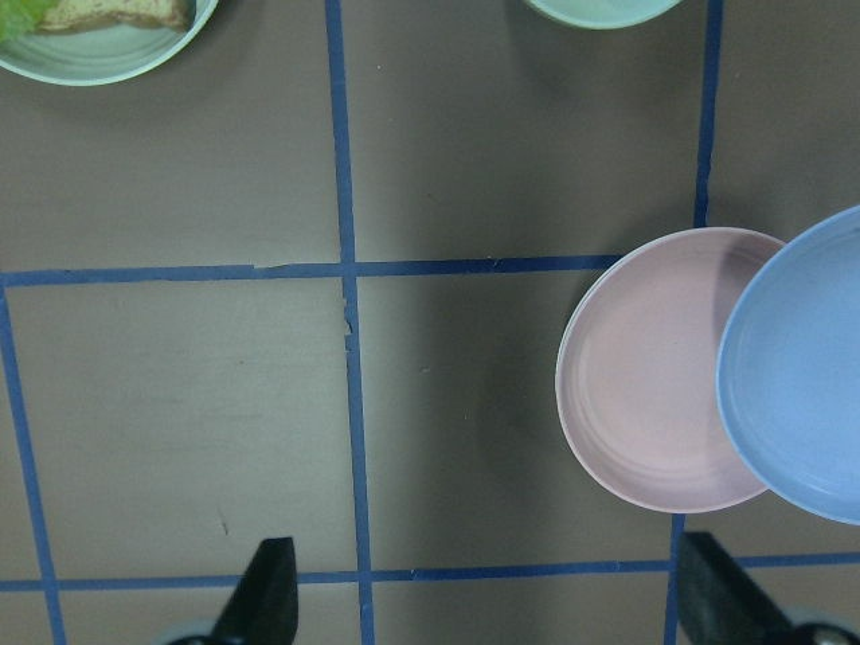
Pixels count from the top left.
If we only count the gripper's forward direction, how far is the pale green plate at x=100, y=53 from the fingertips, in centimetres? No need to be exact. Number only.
25
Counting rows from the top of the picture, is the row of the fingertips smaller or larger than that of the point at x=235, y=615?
smaller
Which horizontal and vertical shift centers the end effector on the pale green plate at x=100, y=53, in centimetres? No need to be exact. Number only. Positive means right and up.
[-22, +20]
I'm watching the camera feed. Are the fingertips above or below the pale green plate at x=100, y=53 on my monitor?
below
